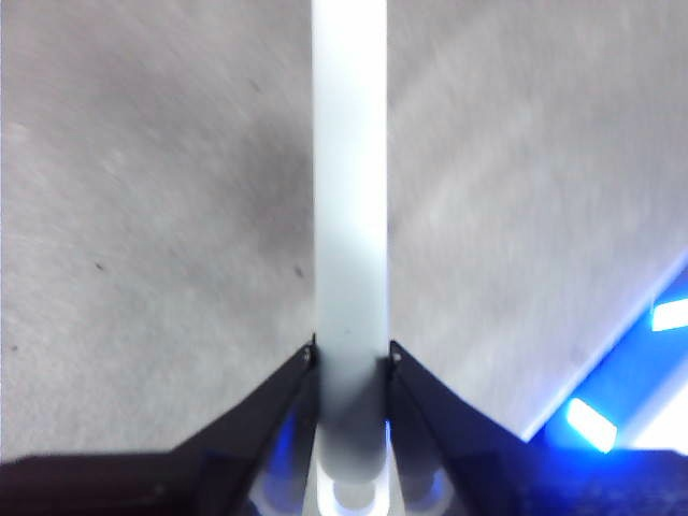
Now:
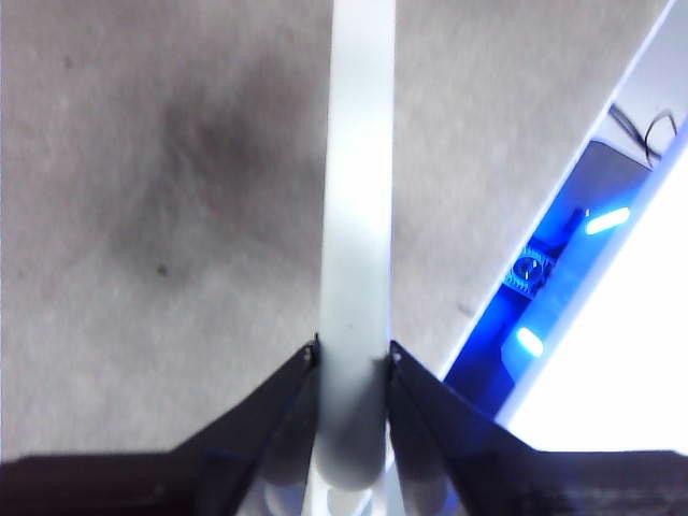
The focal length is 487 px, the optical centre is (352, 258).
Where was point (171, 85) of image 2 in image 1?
hidden
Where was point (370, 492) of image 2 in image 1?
moved
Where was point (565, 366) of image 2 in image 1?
[667, 432]
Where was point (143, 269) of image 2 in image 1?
[281, 267]
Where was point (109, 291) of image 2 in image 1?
[246, 282]
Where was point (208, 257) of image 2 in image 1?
hidden
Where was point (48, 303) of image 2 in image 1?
[190, 283]
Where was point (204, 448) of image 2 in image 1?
on the gripper
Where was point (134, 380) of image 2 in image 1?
[253, 366]
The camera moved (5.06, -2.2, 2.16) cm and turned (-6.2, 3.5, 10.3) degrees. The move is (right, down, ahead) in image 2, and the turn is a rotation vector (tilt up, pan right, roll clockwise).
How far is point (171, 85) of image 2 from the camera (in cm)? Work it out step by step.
In image 1: hidden, so can't triangulate
Depth by eye ≈ 25.6 cm
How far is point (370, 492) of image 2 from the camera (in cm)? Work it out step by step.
In image 1: it moved, so can't triangulate
Depth by eye ≈ 11.5 cm
